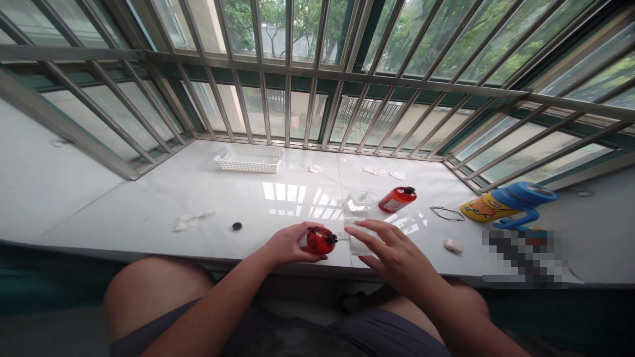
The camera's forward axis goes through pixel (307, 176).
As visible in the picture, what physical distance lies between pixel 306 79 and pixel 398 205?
713 mm

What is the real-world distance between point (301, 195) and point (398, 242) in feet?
3.712

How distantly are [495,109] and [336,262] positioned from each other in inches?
40.24

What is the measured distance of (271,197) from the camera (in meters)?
1.389

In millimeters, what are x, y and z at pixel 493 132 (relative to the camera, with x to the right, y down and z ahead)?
(849, -266, 698)

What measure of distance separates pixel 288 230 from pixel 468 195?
2.944 feet

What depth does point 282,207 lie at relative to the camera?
1.535 m

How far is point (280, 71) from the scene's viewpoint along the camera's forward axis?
0.545m

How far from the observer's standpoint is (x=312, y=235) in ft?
1.131

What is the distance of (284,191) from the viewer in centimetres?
126.5

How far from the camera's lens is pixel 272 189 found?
127.8cm

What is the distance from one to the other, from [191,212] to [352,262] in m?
0.517

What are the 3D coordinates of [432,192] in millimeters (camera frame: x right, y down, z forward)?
(744, 125, 913)

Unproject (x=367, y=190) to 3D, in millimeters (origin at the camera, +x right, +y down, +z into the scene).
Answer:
(191, 61, 490)

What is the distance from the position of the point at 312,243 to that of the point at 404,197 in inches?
13.61

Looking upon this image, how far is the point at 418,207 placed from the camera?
1.019 metres

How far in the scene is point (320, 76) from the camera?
0.558m

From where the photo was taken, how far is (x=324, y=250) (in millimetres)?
338
